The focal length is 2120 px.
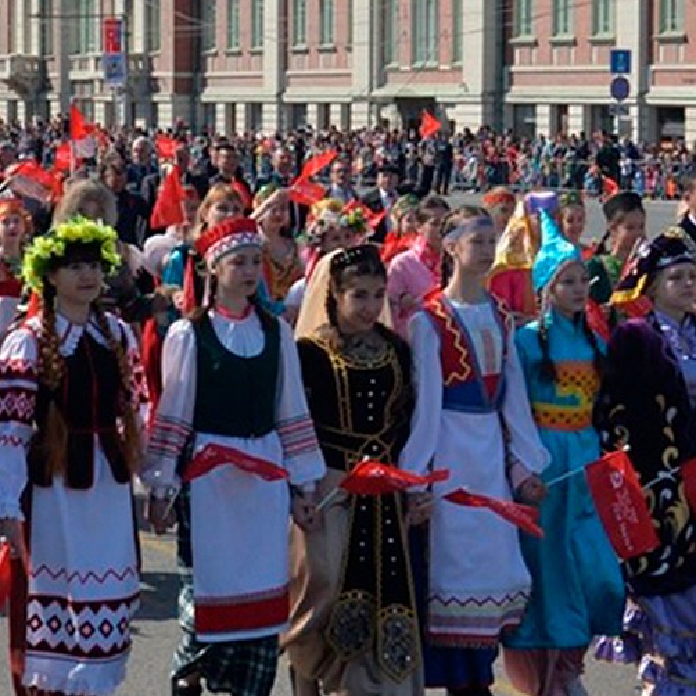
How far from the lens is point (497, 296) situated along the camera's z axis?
31.0 ft

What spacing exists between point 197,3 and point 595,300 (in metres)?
60.1

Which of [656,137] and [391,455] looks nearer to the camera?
[391,455]

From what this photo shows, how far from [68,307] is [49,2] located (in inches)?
2884

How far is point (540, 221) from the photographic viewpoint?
10091 mm

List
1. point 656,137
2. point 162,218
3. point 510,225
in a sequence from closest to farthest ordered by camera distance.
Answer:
point 510,225
point 162,218
point 656,137

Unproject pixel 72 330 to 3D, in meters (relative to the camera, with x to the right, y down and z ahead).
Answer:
(-0.87, -0.06, 6.78)

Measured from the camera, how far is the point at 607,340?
26.2 feet

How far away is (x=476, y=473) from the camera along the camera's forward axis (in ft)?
24.3

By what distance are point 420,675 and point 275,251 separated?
369 centimetres

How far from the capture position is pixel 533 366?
779 centimetres

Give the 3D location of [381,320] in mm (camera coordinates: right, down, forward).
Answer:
(119, -95, 7453)

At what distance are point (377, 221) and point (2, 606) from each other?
248 inches

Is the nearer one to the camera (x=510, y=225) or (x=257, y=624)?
(x=257, y=624)

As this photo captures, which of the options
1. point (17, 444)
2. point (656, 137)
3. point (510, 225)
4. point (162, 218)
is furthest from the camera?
point (656, 137)

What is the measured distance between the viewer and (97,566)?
6.71 metres

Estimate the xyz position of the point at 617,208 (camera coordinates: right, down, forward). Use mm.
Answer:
(1351, -696, 10574)

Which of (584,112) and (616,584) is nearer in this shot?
(616,584)

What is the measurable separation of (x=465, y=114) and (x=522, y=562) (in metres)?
48.1

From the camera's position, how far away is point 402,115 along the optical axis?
58.1m

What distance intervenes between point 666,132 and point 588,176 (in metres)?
6.51

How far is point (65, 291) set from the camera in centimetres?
674

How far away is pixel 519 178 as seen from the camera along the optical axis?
45.0 metres
